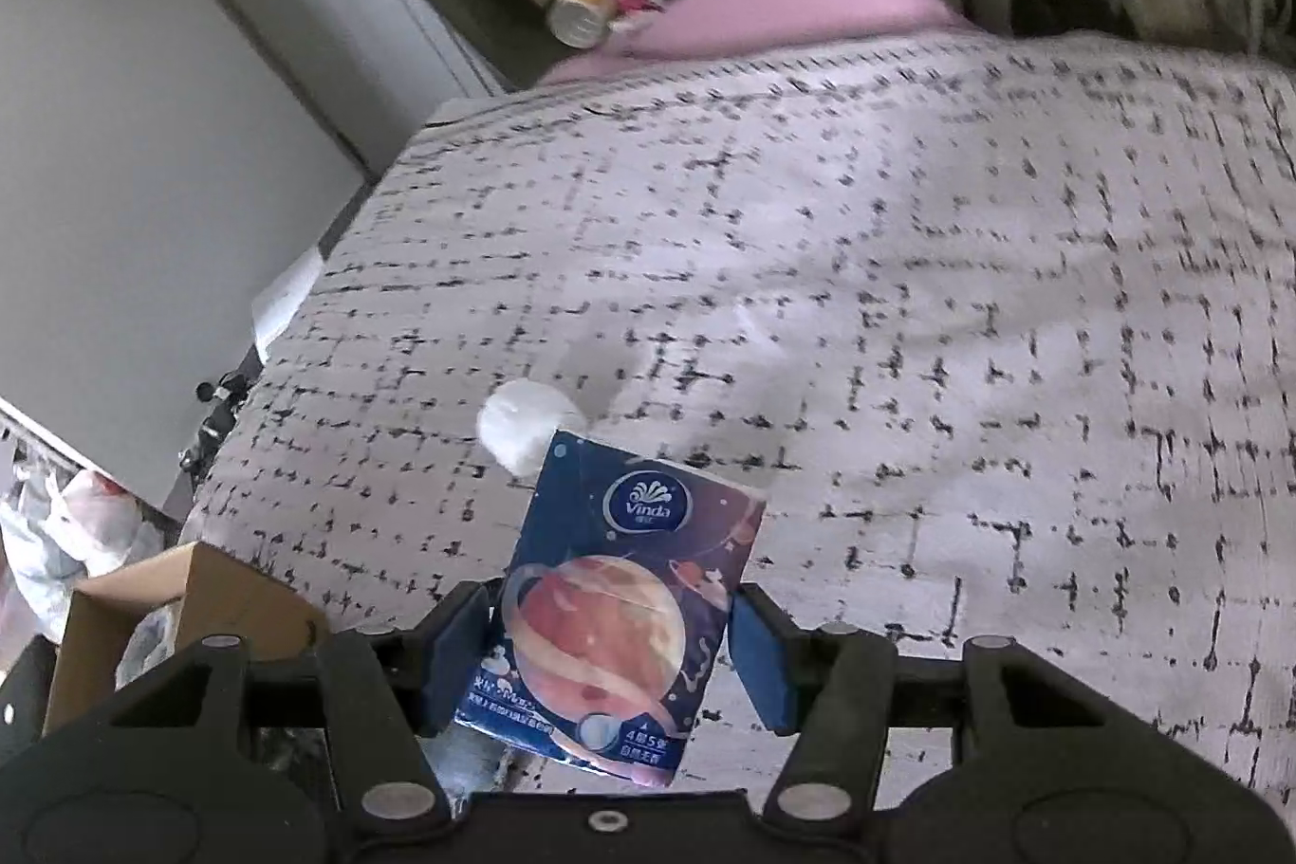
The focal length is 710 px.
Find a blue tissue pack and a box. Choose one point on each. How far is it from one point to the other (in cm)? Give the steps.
Blue tissue pack: pixel (633, 553), depth ≈ 13.7 cm
Box: pixel (221, 591), depth ≈ 29.5 cm
Offset across the image ≈ 19.5 cm
Depth offset = 29.5 - 13.7 = 15.8 cm
Straight-line distance = √(offset across the image² + depth offset²) = √(19.5² + 15.8²) = 25.1 cm
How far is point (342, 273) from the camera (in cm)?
52.3
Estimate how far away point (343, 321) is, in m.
0.490
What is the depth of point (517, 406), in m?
0.335
